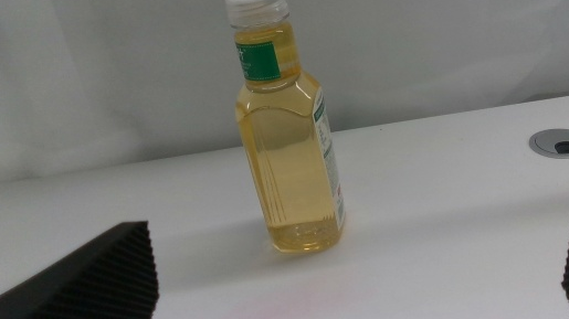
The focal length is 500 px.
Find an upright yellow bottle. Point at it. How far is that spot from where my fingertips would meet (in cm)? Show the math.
Where the fingertips would meet: at (368, 257), depth ≈ 11.9 cm
Upright yellow bottle: at (286, 131), depth ≈ 33.8 cm
Ahead = object depth - fingertip depth = 33.8 - 11.9 = 21.9 cm
Right of the fingertips ≈ -4.2 cm
Down from the fingertips ≈ -2.6 cm
Straight-line distance = sqrt(ahead^2 + right^2 + down^2) = sqrt(21.9^2 + (-4.2)^2 + (-2.6)^2) = 22.5 cm
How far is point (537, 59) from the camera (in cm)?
59.5
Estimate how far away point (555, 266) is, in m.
0.345
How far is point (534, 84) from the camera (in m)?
0.609
